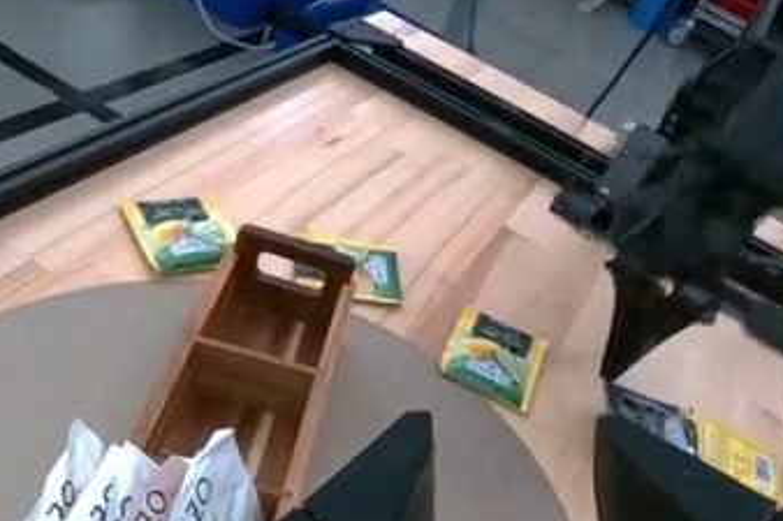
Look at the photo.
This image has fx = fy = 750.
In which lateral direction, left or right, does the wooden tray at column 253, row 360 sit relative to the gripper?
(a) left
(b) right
(a) left

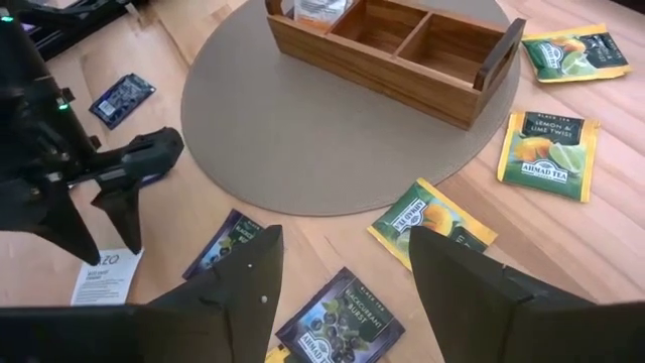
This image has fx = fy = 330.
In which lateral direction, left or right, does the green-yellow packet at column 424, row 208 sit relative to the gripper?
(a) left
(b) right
(b) right

